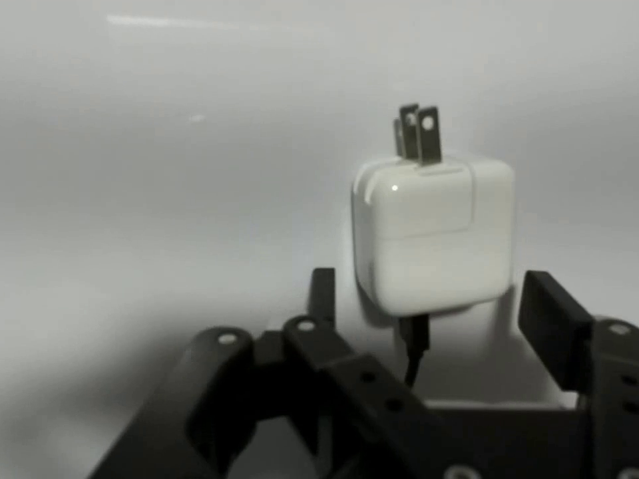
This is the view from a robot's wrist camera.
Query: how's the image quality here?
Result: Soft and slightly blurry, with muted colours
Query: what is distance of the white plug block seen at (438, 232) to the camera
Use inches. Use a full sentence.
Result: The depth at the white plug block seen at (438, 232) is 5.5 inches.
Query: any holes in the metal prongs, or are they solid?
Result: The prongs have round holes near their tips.
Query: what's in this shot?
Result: A white power adapter with a dark cable plugged into it sits on a glossy white surface, with black gripper fingers in the foreground.
